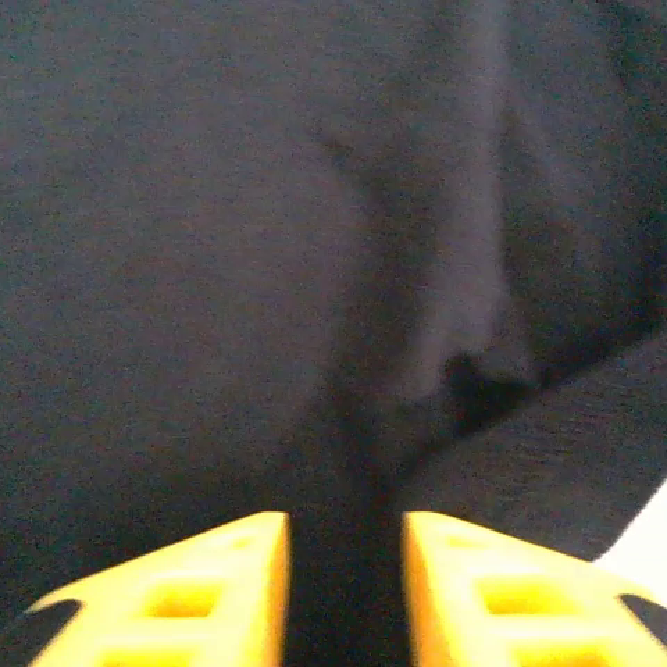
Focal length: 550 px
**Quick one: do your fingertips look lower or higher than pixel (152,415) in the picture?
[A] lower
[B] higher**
[A] lower

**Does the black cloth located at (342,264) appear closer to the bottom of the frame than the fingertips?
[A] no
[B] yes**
[A] no

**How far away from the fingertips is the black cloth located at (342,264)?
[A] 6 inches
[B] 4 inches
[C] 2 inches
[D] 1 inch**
[C] 2 inches

